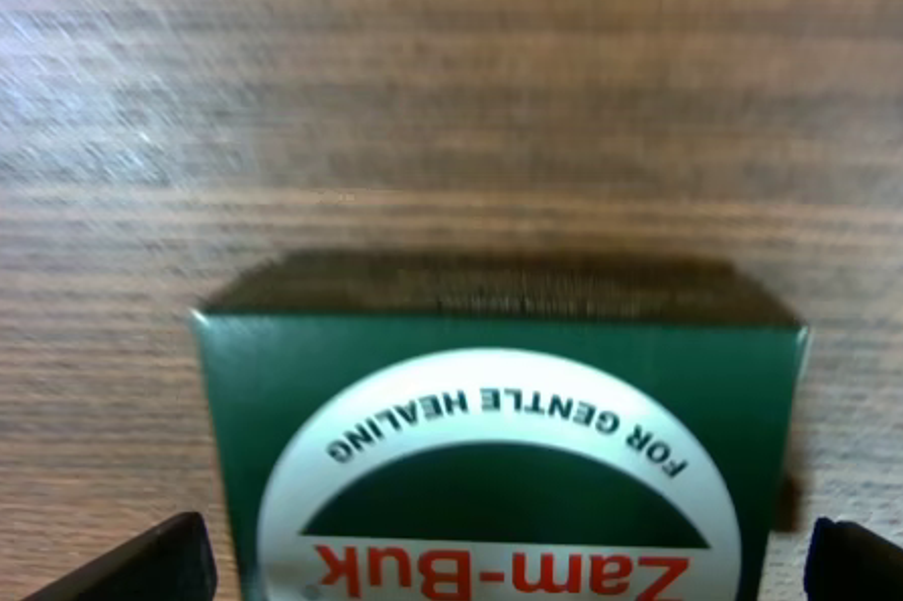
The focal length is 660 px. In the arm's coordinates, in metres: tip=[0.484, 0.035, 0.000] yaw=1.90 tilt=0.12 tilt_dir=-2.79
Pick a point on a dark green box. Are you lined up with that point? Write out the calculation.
Dark green box: at (503, 417)
Spot straight below the gripper: (525, 548)
Offset right in the image ≈ -0.003 m
Offset up in the image ≈ 0.028 m
Image right, in the arm's axes = (cos(yaw), sin(yaw)) = (cos(1.90), sin(1.90)) = (-0.323, 0.946)
Image up, in the arm's axes = (-sin(yaw), cos(yaw)) = (-0.946, -0.323)
Move = offset right · image right + offset up · image up = -0.003 · (-0.323, 0.946) + 0.028 · (-0.946, -0.323) = (-0.026, -0.012) m
Target = tip + move = (0.484, 0.035) + (-0.026, -0.012) = (0.458, 0.023) m
Distance to move = √((-0.026)² + (-0.012)²) = 0.029 m
Lined up (within 0.02 m)? 0.029 ≥ 0.02, so no
